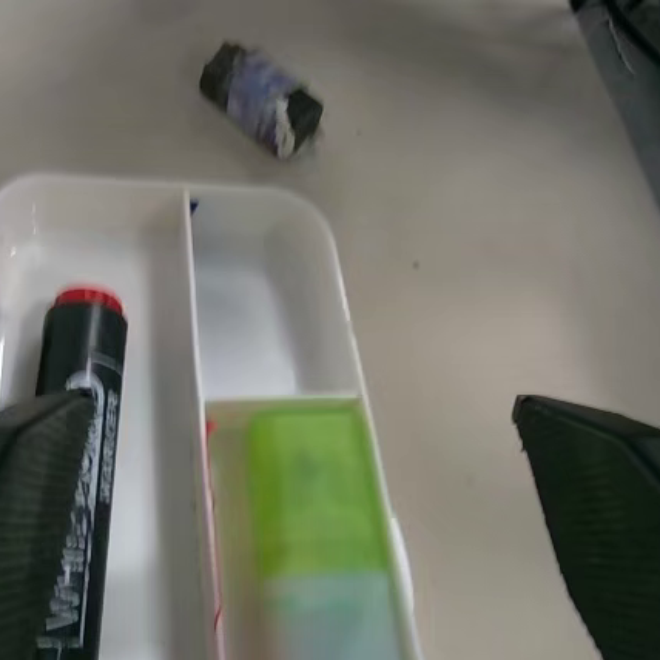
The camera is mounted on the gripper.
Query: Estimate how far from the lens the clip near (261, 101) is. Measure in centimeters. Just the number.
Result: 19
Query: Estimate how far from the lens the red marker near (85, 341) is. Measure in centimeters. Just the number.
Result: 14
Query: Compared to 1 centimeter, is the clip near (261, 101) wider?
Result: Yes
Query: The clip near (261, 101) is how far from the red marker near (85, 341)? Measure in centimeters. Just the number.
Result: 10
